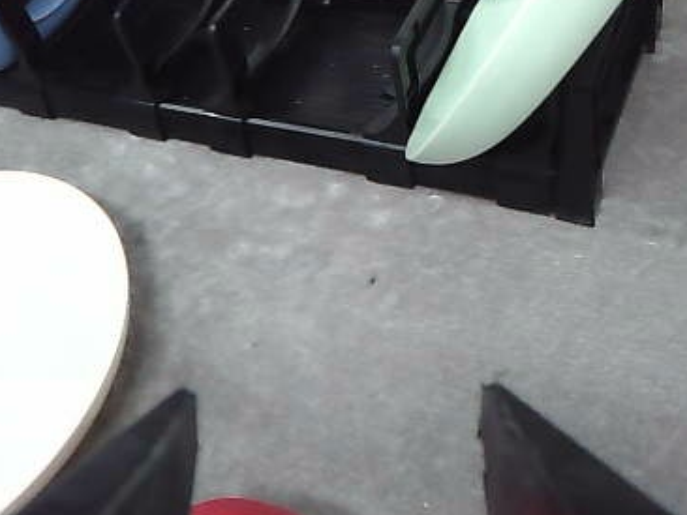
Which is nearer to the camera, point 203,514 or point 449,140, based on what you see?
point 203,514

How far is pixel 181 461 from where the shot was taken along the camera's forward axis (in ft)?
0.366

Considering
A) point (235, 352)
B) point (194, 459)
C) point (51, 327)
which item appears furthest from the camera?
point (51, 327)

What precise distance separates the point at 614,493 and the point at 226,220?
1.037 feet

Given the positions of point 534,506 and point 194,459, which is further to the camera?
point 194,459

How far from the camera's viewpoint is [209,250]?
1.270ft

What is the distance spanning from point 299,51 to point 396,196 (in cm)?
11.6

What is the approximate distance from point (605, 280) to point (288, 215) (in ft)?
0.466

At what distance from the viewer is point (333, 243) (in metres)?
0.372

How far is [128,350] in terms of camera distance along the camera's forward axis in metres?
0.365

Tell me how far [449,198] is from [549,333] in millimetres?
80

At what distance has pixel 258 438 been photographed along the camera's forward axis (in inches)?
12.82

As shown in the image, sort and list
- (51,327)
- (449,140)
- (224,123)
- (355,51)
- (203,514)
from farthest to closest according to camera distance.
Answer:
(355,51), (224,123), (51,327), (449,140), (203,514)

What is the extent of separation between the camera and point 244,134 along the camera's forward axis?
40.6cm

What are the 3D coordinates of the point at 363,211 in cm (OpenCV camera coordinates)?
(0.9, -2.1, 37.9)

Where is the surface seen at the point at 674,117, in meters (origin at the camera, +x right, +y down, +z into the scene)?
(0.144, -0.061, 0.369)

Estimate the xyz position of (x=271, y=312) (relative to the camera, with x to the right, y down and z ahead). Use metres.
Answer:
(-0.030, 0.023, 0.358)

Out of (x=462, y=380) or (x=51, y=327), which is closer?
(x=462, y=380)

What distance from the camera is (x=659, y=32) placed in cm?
40.1

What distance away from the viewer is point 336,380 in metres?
0.332

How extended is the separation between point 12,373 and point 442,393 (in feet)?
0.615

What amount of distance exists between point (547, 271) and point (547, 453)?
0.242 meters

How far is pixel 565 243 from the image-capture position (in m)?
0.344
